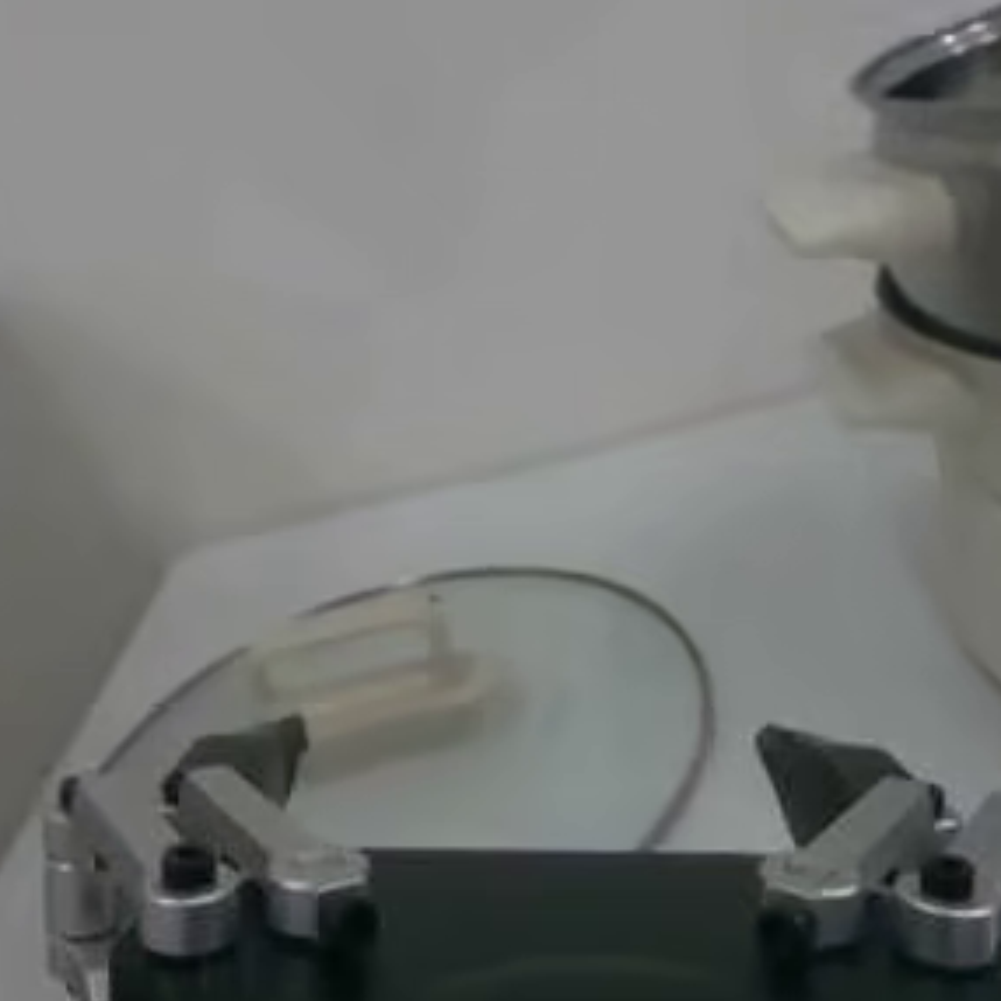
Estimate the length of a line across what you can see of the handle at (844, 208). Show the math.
Real span ~ 5.8 cm
Edges: (768, 208), (950, 208)
Span in the image = 950 - 768 = 182 px
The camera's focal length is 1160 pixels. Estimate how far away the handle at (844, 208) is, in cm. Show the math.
Distance = focal length * real span / span in the image = 1160 * 5.8 / 182 = 37.0 cm
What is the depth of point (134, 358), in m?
0.72
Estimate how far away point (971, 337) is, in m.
0.34
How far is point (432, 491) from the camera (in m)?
0.73
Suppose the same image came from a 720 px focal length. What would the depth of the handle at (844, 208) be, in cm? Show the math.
Distance = focal length * real span / span in the image = 720 * 5.8 / 182 = 22.9 cm
